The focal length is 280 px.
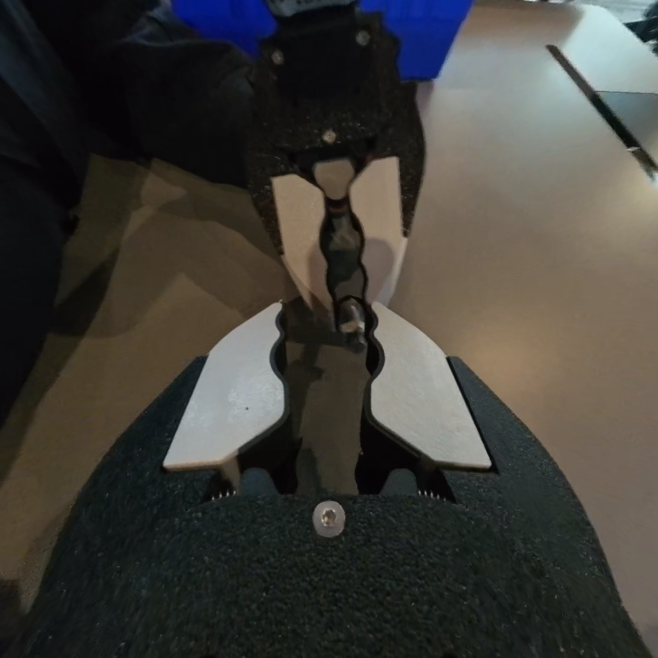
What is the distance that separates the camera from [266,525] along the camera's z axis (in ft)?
0.16

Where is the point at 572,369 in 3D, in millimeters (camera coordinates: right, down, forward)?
(169, 28, 192)

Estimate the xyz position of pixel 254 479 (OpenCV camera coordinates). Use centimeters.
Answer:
(-1.5, 3.1, 5.7)

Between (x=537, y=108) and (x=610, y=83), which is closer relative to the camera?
(x=537, y=108)

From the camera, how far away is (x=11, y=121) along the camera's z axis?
0.14 meters

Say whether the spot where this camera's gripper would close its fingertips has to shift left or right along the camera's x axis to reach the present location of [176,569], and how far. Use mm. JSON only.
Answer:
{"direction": "left", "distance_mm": 23}

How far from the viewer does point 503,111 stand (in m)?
0.32

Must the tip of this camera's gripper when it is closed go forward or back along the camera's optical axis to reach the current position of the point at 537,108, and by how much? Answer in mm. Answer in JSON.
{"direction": "forward", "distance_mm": 186}

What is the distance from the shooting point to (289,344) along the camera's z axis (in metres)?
0.18

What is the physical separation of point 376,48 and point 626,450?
0.27 metres

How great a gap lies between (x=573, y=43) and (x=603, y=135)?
231mm

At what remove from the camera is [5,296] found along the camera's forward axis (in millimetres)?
134

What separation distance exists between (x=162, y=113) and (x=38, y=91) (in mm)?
70

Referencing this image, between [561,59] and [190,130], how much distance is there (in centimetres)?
51.8

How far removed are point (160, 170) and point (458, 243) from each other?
263 millimetres

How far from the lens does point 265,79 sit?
0.13 metres

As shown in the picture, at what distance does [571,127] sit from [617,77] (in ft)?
0.56

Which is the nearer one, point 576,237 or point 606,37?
point 576,237

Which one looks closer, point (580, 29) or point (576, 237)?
point (576, 237)

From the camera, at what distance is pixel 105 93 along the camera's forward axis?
211 millimetres

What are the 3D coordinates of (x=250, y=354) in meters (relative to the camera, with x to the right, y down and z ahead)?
(-0.027, 0.009, 0.093)

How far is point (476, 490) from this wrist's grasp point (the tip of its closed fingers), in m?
0.10

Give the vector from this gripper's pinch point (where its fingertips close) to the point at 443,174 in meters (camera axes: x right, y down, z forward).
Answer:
(0.111, -0.139, 0.124)

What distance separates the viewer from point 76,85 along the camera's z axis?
0.667 ft

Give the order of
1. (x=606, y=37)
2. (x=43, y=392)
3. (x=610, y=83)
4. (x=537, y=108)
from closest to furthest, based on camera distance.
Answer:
(x=43, y=392) → (x=537, y=108) → (x=610, y=83) → (x=606, y=37)

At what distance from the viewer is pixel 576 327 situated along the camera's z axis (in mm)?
206

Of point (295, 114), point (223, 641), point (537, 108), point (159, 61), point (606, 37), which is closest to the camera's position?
point (223, 641)
